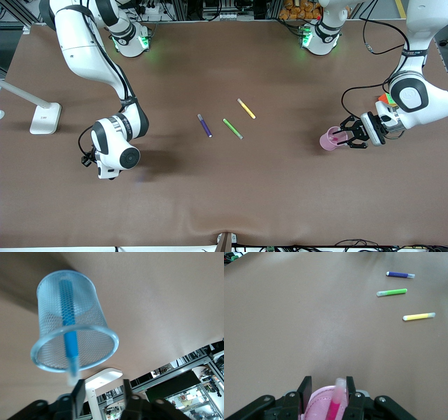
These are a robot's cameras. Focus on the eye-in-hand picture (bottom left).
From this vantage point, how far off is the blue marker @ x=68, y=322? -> 112 millimeters
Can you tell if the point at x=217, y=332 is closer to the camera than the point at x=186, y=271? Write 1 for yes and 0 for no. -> 0
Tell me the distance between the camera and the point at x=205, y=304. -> 332 millimeters
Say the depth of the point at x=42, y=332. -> 114 millimeters
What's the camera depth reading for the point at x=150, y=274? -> 206 millimeters
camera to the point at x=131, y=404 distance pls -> 104 millimeters
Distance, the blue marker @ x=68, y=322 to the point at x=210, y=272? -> 273 millimeters
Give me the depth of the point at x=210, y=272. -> 245 millimeters
